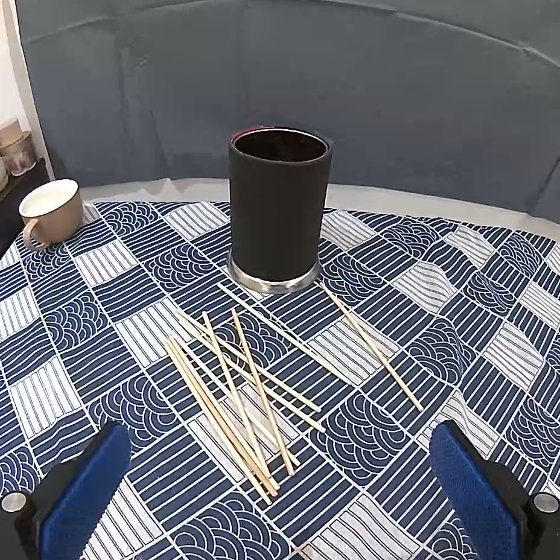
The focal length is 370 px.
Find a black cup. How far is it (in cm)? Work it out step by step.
Location: (280, 210)
Endpoints: (230, 209), (323, 210)
Size in the image = sqrt((323 - 230)^2 + (210 - 209)^2) = 93 px
Actual size ≈ 9.9 cm
Depth = focal length * actual size / size in the image = 370 * 9.9 / 93 = 39.4 cm
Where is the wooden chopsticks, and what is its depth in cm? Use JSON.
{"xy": [241, 394], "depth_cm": 34.8}
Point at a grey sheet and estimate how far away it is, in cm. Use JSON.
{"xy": [340, 78], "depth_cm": 45.3}
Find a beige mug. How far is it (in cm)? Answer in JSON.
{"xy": [54, 210], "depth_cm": 43.6}
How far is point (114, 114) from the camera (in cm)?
50.0
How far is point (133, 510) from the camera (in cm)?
26.6
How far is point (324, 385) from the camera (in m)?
0.357
